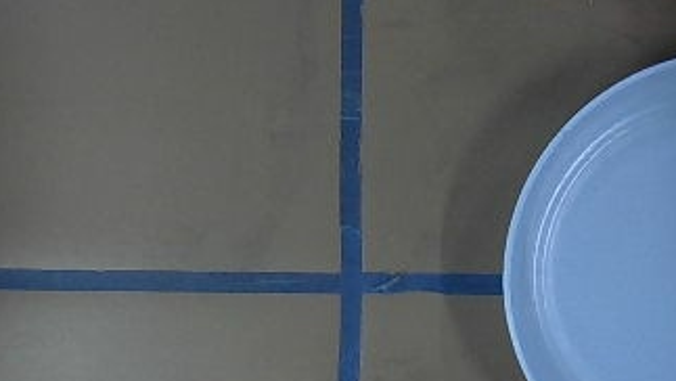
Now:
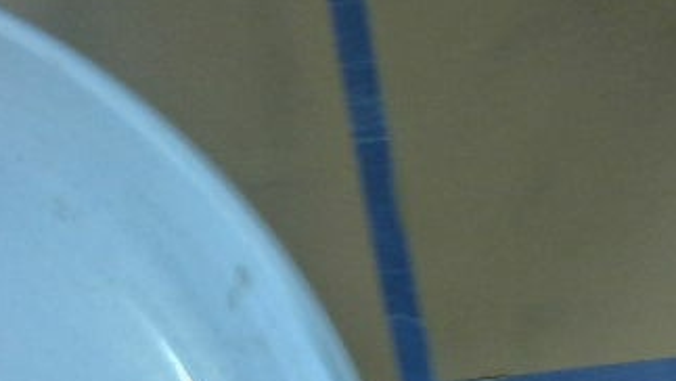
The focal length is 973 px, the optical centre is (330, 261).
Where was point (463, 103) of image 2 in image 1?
[362, 103]
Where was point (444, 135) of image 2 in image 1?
[348, 119]
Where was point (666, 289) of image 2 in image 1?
[457, 231]
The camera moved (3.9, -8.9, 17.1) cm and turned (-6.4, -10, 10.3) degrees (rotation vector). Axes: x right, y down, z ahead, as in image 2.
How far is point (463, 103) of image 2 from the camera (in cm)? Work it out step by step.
In image 1: (362, 103)
Lens distortion: small
Corrected for the turn = (362, 103) rotated by (6.4, 10, -10.3) degrees = (497, -34)
Disparity in y = -34 − 103 = -137 px
Pixels from centre = -34 − 261 = -295 px
Depth = (focal length × move down − pixels from centre × move ahead) ÷ disparity = (973 × (-8.9) − (-295) × 17.1) ÷ (-137) = (-8659.7 − (-5044.5)) ÷ (-137) = -3615.2 ÷ (-137) = 26.4 cm
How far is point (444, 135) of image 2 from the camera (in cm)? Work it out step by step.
In image 1: (348, 119)
Lens distortion: small
Corrected for the turn = (348, 119) rotated by (6.4, 10, -10.3) degrees = (485, -14)
Disparity in y = -14 − 135 = -149 px
Pixels from centre = -14 − 261 = -275 px
Depth = (focal length × move down − pixels from centre × move ahead) ÷ disparity = (973 × (-8.9) − (-275) × 17.1) ÷ (-149) = (-8659.7 − (-4702.5)) ÷ (-149) = -3957.2 ÷ (-149) = 26.6 cm
